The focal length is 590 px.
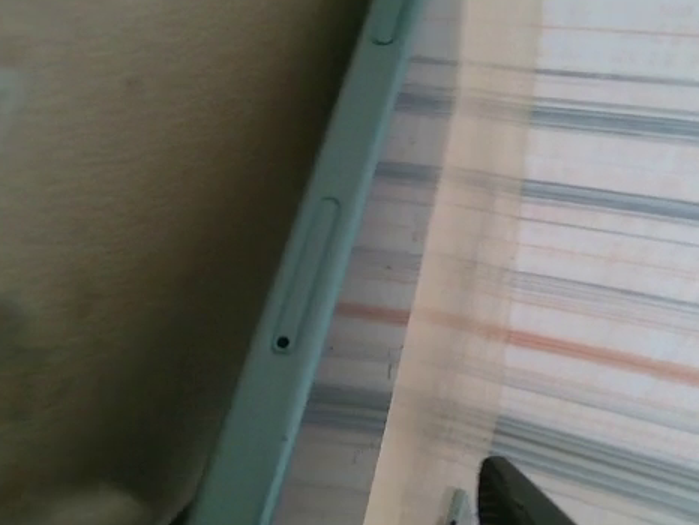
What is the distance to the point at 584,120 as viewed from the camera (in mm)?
442

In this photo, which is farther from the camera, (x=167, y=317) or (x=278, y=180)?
(x=278, y=180)

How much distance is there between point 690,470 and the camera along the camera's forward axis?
84.4cm

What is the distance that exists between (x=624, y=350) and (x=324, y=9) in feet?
2.161

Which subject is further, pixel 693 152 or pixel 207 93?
pixel 693 152

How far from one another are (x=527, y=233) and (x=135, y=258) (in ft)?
1.748

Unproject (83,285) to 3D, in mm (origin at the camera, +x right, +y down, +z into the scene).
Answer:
(-30, 3, 65)

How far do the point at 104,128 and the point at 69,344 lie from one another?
0.079 ft

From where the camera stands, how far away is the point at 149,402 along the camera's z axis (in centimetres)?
8.1

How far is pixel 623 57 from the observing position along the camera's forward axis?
393 millimetres

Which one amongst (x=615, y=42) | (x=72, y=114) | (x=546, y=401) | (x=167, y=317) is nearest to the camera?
(x=72, y=114)

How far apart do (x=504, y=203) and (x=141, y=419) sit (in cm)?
37.7

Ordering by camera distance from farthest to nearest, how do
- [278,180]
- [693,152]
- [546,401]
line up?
[546,401] → [693,152] → [278,180]

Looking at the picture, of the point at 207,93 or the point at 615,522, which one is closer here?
the point at 207,93

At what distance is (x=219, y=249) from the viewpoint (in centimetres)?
9.1

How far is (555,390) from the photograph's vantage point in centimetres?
80.0

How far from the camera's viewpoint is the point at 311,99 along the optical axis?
110 millimetres

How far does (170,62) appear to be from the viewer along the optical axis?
71 millimetres

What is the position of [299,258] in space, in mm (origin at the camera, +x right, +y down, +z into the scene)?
(-7, 0, 83)

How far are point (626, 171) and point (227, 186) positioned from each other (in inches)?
17.72

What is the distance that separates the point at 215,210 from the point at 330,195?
0.017 meters

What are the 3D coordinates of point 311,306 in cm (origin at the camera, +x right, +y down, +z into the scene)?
(-0.5, 0.6, 7.9)

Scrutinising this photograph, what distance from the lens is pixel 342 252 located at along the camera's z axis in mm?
84
